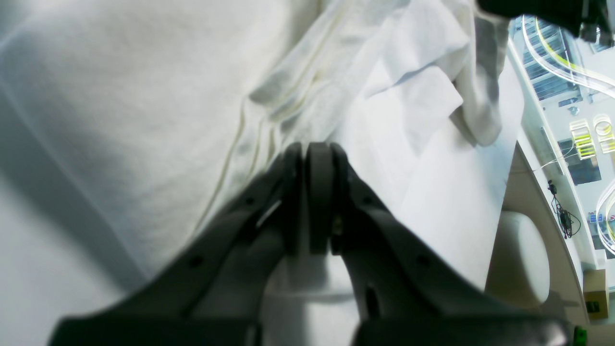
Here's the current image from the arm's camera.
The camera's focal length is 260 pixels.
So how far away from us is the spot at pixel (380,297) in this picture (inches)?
approximately 2.7 in
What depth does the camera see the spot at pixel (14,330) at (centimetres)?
approximately 6.1 cm
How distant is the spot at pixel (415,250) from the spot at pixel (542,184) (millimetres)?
approximately 1534 mm
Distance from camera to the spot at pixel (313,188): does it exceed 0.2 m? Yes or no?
no
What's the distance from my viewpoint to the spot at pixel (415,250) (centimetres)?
approximately 6.5 cm
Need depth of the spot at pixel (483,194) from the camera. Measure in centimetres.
approximately 22.3 cm
